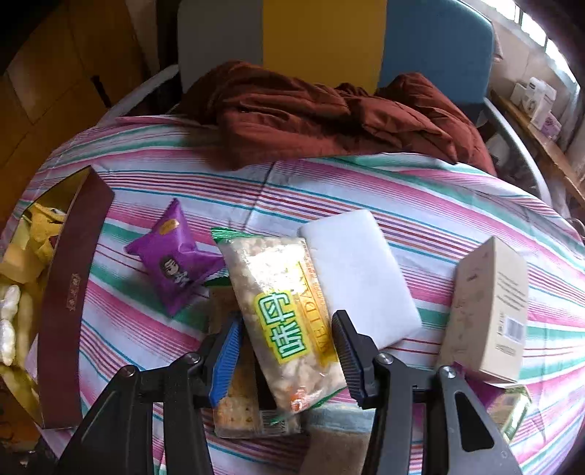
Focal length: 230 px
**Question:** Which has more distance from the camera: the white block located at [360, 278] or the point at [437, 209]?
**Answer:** Comparing how far the point at [437, 209] and the white block located at [360, 278] are from the camera, the farther is the point at [437, 209].

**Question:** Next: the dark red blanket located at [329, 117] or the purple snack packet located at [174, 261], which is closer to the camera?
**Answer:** Of the dark red blanket located at [329, 117] and the purple snack packet located at [174, 261], the lower depth value goes to the purple snack packet.

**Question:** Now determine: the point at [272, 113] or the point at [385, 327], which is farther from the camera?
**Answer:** From the camera's viewpoint, the farther of the point at [272, 113] and the point at [385, 327] is the point at [272, 113].

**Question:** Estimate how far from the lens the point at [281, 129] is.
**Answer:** The point at [281, 129] sits 18.6 cm from the camera.

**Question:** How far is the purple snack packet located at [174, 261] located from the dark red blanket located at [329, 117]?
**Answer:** distance from the purple snack packet located at [174, 261] to the dark red blanket located at [329, 117] is roughly 19.3 cm

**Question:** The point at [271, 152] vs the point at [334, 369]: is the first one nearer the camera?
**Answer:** No.

